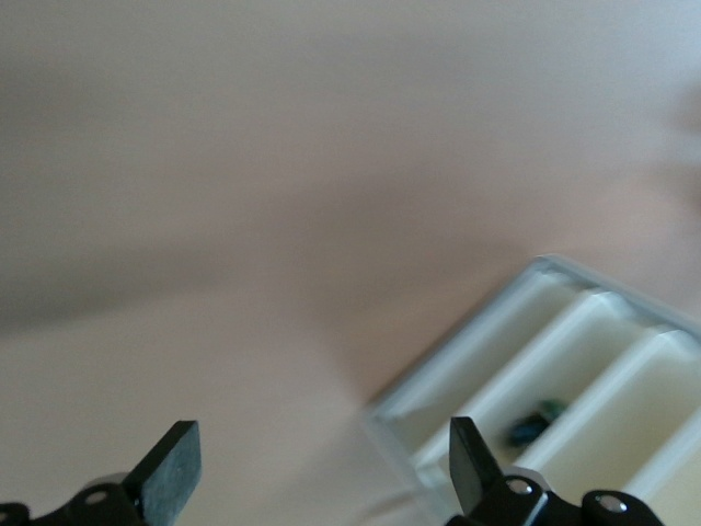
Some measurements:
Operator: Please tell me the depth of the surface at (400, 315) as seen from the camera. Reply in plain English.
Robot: Approximately 43.1 cm.
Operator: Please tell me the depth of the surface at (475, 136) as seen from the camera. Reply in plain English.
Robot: Approximately 36.9 cm.
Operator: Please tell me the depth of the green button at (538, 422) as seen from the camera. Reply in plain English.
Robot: Approximately 47.1 cm.
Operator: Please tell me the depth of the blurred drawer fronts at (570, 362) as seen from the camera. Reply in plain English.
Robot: Approximately 47.5 cm.
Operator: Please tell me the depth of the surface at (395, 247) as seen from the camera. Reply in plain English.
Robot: Approximately 38.3 cm.
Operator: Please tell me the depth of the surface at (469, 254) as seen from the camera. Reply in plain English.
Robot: Approximately 43.9 cm.
